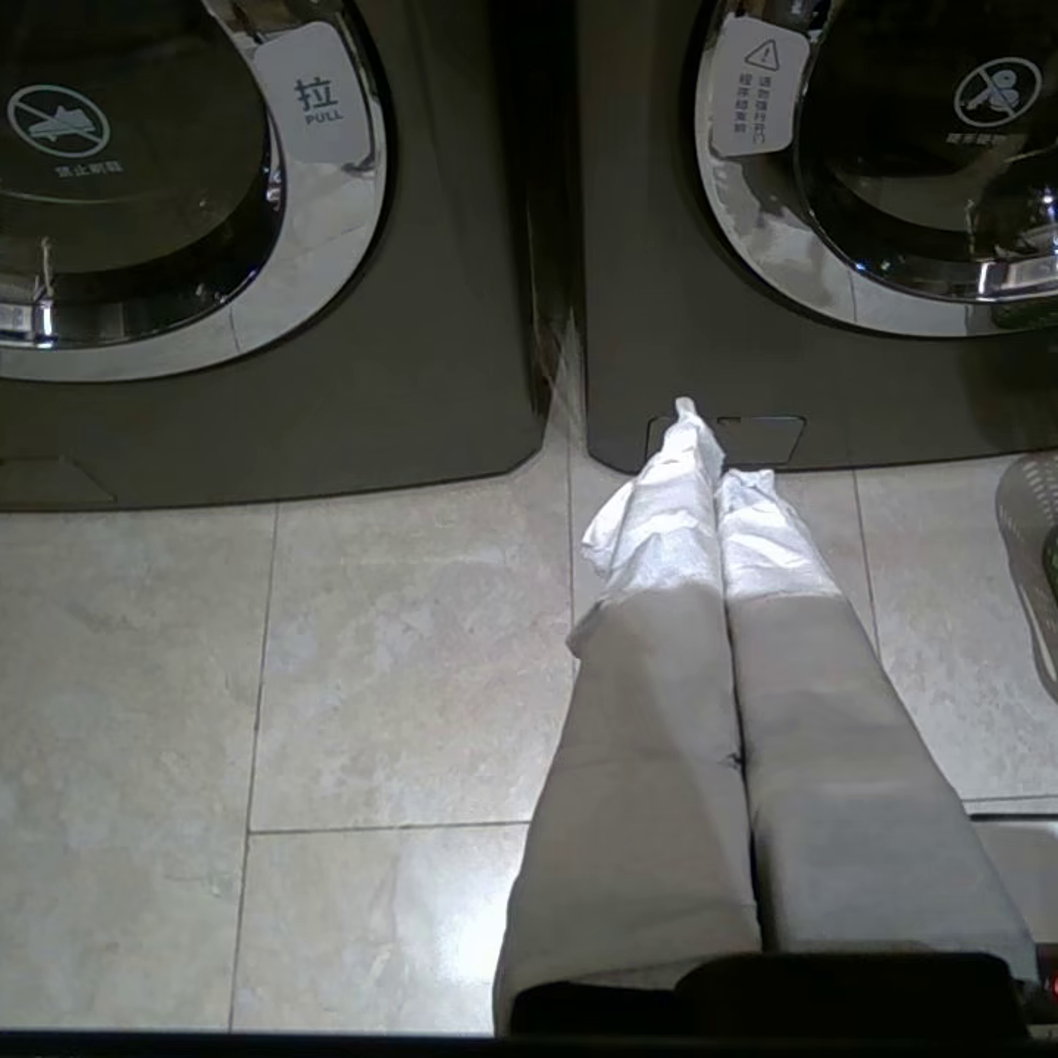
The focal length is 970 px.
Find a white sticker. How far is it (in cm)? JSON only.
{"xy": [763, 49], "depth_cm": 56.8}
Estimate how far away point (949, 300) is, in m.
0.789
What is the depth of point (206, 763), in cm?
101.7
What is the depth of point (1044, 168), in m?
0.696
